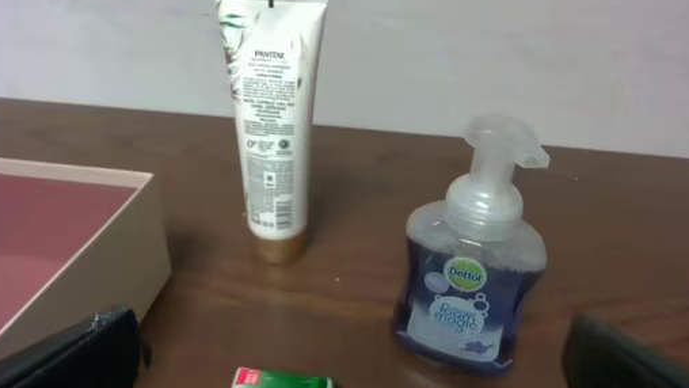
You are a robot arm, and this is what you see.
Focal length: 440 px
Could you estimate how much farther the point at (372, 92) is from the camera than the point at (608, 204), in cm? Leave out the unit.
10.2
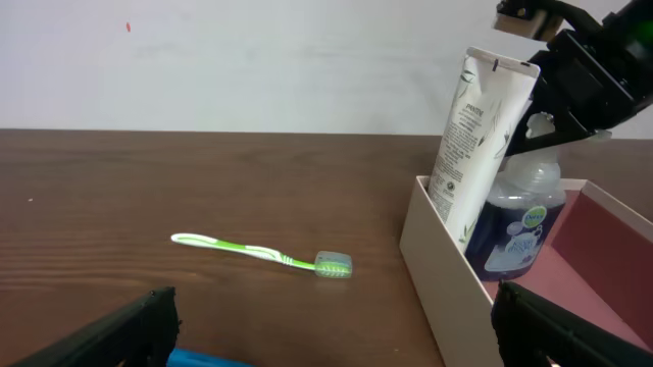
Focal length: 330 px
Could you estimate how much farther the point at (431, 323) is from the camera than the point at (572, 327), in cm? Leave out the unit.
21.8
